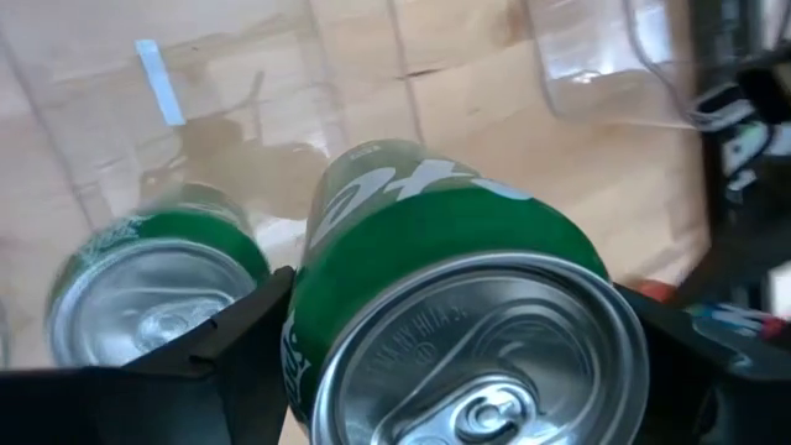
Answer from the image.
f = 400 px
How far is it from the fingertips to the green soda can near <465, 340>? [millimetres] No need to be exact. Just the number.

39

